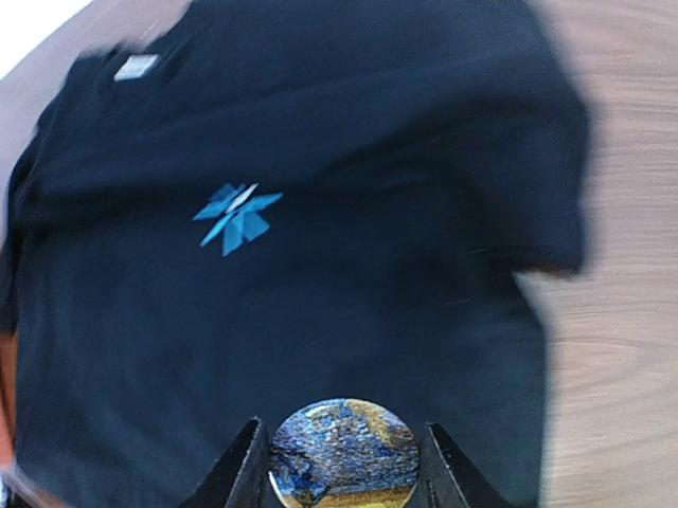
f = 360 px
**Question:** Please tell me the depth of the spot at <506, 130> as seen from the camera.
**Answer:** ~0.153 m

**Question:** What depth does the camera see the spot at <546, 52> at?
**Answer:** ~0.139 m

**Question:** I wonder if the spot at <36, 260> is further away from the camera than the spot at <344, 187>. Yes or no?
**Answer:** yes

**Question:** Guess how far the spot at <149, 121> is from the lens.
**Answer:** ~0.228 m

